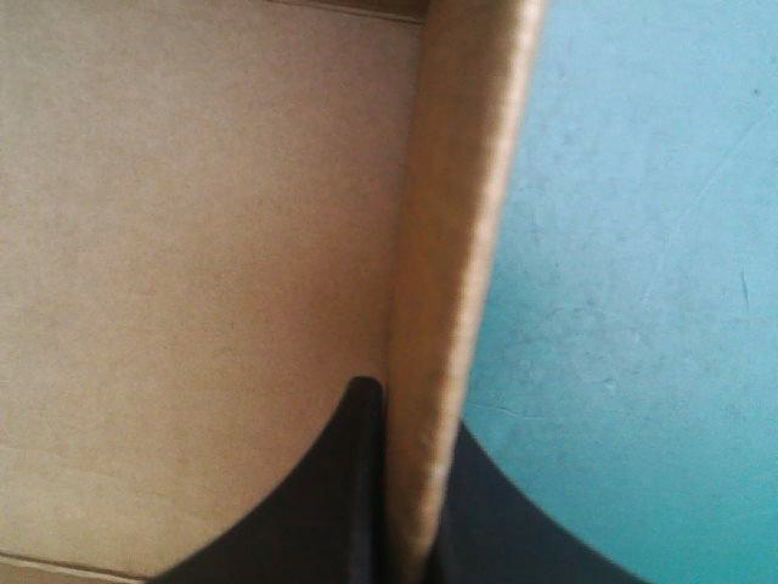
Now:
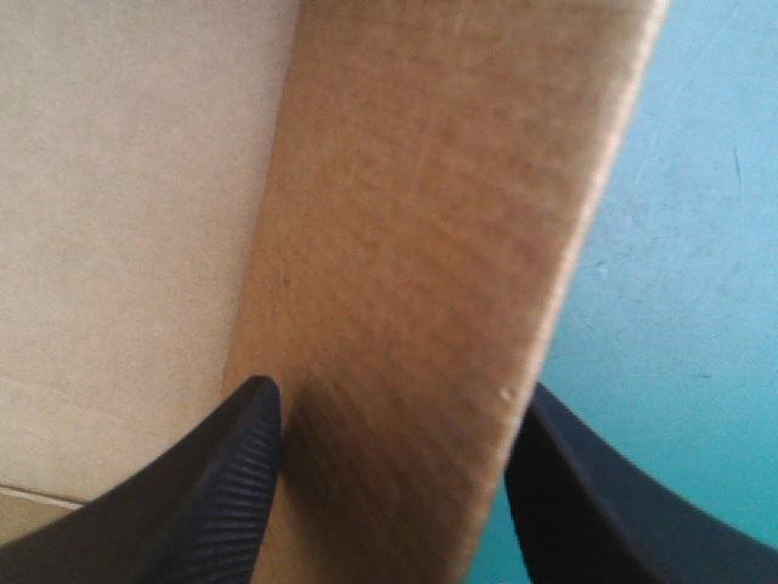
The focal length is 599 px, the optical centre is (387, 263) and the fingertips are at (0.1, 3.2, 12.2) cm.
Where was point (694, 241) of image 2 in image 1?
[703, 361]
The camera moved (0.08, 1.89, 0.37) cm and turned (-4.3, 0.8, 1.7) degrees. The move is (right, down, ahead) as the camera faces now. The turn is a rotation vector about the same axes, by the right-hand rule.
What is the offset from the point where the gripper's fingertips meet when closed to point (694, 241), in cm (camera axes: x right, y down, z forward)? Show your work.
Same point in image 1: (703, 361)
Lens distortion: small
Without the rotation = (703, 361) rotated by (4.3, -0.8, -1.7) degrees = (692, 306)
Disparity in y = 306 - 241 = 65 px
Pixels from centre = 306 - 263 = 43 px
Depth = (focal length * move down - pixels from centre * move ahead) / disparity = (599 * 1.89 - 43 * 0.37) / 65 = (1132.11 - 15.91) / 65 = 1116.2 / 65 = 17.2 cm
Right of the camera = (x - centre x) * depth / focal length = (694 - 387) * 17.2 / 599 = 8.8 cm
Down from the camera = (y - centre y) * depth / focal length = (241 - 263) * 17.2 / 599 = -0.6 cm
Offset = (right, down, depth) - fingertips = (8.8, -0.6, 17.2) - (0.1, 3.2, 12.2) = (8.7, -3.8, 5.0) cm
If I closed now, would that point be between the fingertips? no
